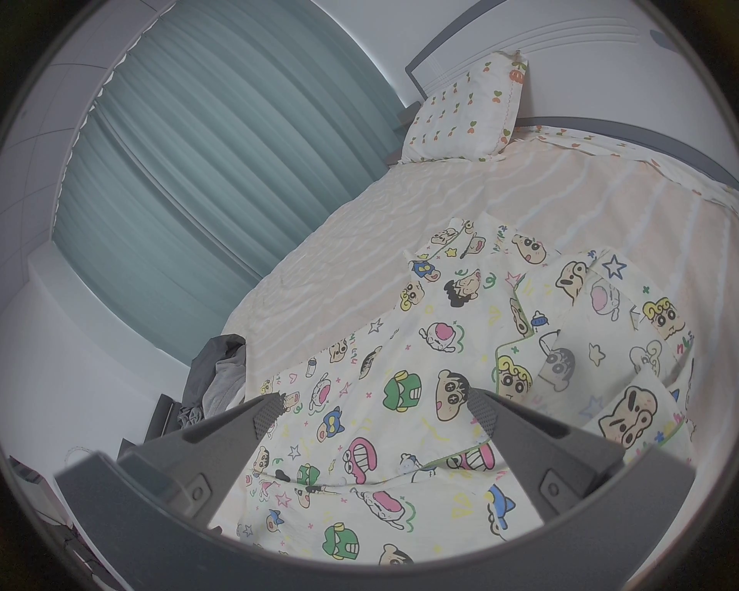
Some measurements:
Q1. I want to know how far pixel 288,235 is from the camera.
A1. About 141.3 cm from the camera.

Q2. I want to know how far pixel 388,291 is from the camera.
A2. About 35.7 cm from the camera.

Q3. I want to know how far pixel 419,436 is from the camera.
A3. About 17.4 cm from the camera.

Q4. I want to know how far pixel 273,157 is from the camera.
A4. About 109.7 cm from the camera.

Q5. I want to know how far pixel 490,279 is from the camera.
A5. About 21.0 cm from the camera.

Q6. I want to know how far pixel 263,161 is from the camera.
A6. About 108.9 cm from the camera.

